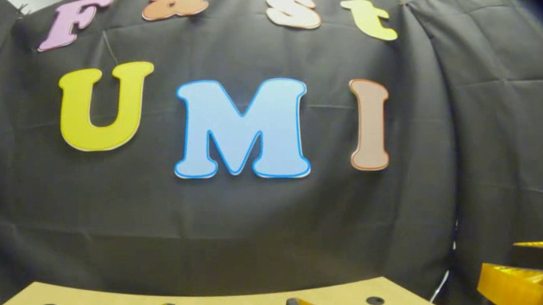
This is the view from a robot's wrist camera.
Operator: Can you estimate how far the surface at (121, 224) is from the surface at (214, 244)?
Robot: 28.9 centimeters.
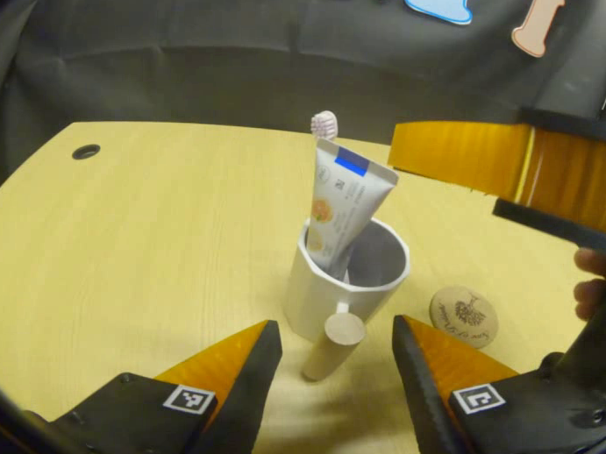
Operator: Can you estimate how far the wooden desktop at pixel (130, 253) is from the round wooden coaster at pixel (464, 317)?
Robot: 40.0 centimeters.
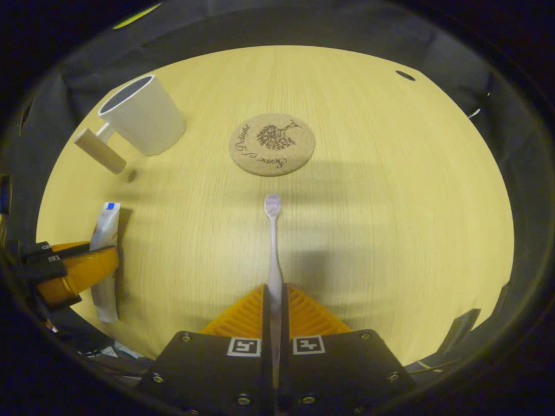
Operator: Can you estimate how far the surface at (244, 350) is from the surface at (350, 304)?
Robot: 12.1 centimeters.
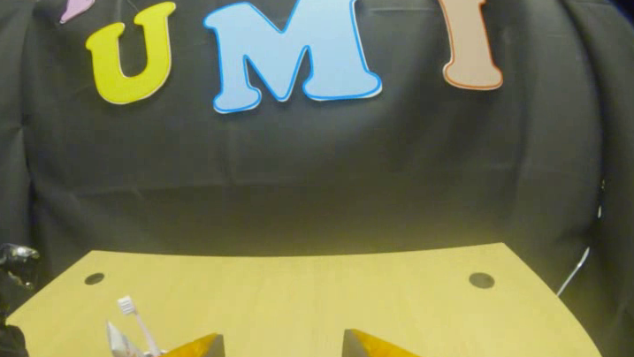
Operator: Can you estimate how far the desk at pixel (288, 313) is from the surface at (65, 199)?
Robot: 80.3 centimeters.
